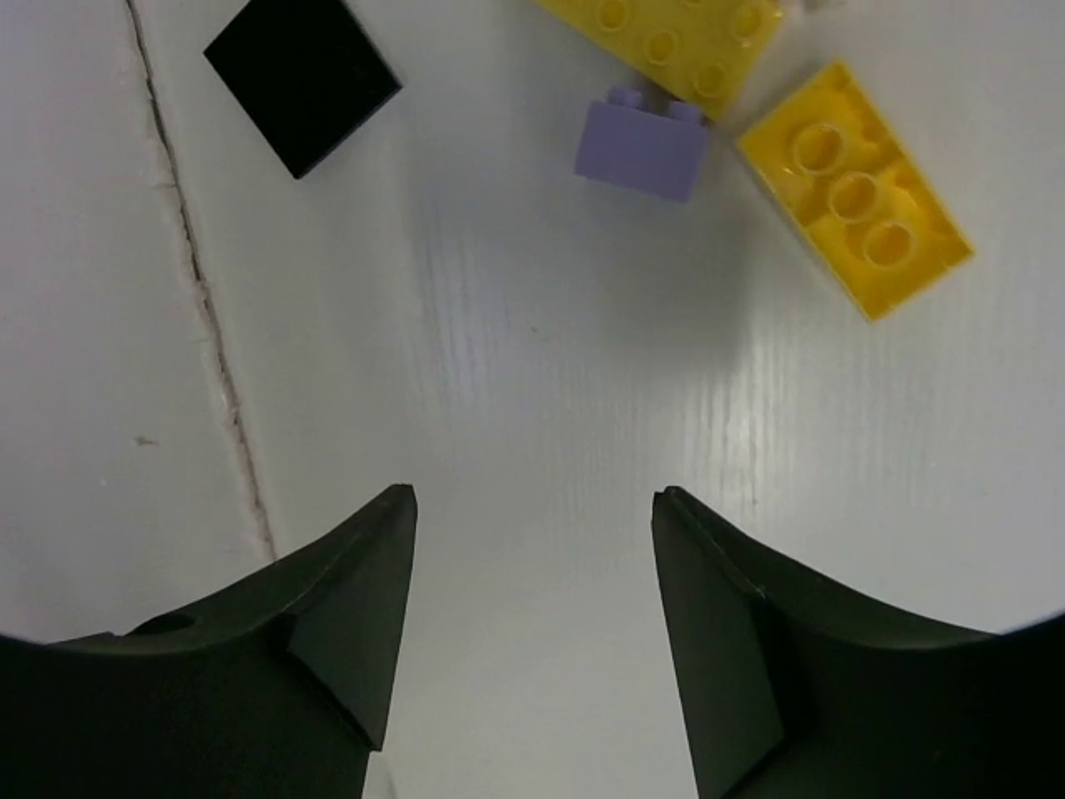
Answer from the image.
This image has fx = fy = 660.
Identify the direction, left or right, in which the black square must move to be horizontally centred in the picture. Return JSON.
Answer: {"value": "right"}
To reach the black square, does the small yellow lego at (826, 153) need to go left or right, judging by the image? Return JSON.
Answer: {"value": "left"}
